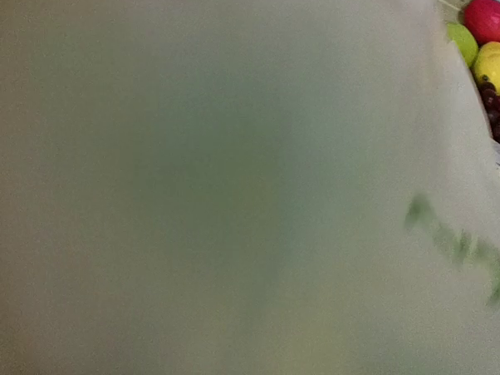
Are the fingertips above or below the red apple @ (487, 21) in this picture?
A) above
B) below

B

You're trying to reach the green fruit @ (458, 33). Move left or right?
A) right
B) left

A

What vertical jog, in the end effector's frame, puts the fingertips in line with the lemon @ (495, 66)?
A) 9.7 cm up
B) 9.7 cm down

A

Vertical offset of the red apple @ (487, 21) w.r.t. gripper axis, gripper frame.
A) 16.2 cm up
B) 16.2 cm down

A

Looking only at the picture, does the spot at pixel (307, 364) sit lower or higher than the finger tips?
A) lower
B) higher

A

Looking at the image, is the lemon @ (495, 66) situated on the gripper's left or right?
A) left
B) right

B

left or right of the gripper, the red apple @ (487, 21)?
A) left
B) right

B

